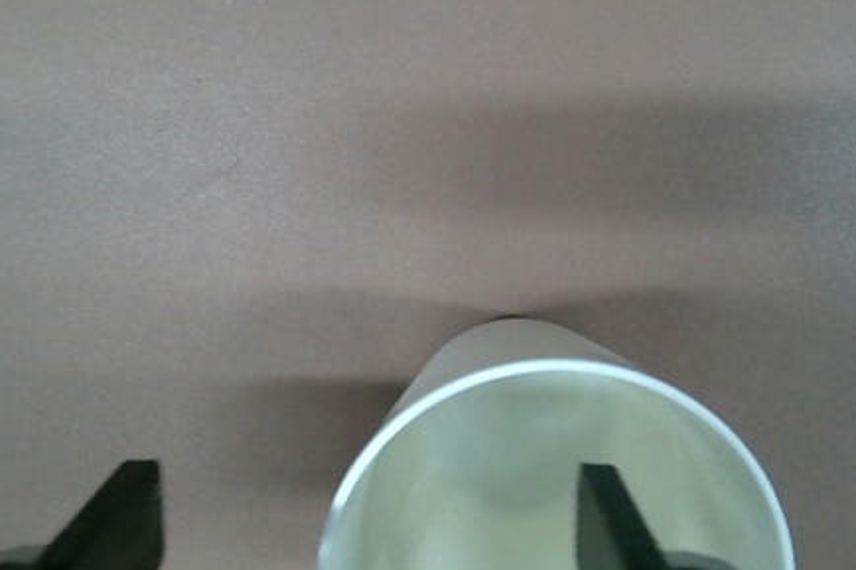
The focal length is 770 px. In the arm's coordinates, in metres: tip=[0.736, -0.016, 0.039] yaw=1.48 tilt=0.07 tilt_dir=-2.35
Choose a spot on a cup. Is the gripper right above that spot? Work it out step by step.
Cup: pixel (446, 553)
Where the gripper would land: (368, 510)
Error right in the image ≈ 0.016 m
Error up in the image ≈ -0.019 m
Image right, in the arm's axes = (cos(yaw), sin(yaw)) = (cos(1.48), sin(1.48)) = (0.091, 0.996)
Image up, in the arm's axes = (-sin(yaw), cos(yaw)) = (-0.996, 0.091)
Move = error right · image right + error up · image up = 0.016 · (0.091, 0.996) + (-0.019) · (-0.996, 0.091) = (0.020, 0.014) m
Target = tip + move = (0.736, -0.016) + (0.020, 0.014) = (0.756, -0.002) m
Length of the move = √(0.020² + 0.014²) = 0.024 m
Lined up (within 0.02 m)? 0.024 ≥ 0.02, so no
